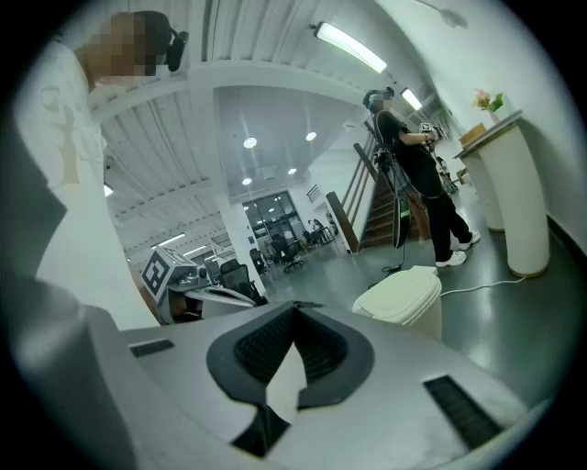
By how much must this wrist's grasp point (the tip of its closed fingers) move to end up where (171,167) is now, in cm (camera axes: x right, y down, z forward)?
(-213.6, -120.5, 170.7)

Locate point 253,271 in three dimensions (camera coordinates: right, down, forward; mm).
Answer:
(-894, 835, 2909)

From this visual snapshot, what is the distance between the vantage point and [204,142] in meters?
1.706

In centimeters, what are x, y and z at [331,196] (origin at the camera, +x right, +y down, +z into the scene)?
(78.5, -76.7, 280.8)

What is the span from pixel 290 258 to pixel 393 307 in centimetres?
392.5

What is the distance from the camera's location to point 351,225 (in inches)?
112.67

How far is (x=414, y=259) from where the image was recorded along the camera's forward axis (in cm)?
121.6

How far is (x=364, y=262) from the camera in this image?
2021mm

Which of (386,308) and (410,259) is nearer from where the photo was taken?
(386,308)

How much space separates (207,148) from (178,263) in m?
2.501

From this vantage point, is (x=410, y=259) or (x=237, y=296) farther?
(x=410, y=259)

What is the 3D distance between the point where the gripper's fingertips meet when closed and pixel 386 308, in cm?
39.8

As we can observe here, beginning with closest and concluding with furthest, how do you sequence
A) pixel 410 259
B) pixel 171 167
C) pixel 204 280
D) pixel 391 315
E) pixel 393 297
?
1. pixel 204 280
2. pixel 391 315
3. pixel 393 297
4. pixel 410 259
5. pixel 171 167

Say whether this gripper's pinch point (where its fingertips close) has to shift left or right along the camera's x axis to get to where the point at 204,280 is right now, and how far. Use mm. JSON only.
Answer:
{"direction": "left", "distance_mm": 155}

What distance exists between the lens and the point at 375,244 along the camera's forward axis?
7.879 feet

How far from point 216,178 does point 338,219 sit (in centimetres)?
274.3

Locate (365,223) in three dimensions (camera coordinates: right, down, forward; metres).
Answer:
(1.655, -0.227, 3.002)

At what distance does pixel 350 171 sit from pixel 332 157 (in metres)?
0.638

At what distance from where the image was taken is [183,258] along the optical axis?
0.688ft

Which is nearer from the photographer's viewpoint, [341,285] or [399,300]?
[399,300]

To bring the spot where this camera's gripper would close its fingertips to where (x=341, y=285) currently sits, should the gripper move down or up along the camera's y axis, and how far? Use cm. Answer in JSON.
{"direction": "down", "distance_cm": 63.9}

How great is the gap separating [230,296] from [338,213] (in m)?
2.834

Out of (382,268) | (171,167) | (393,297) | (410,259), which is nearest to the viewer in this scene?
(393,297)

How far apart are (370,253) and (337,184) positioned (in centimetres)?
186.3

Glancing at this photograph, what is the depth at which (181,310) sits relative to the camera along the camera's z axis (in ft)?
0.527

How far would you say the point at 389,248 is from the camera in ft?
6.339

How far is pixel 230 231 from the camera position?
2999 mm
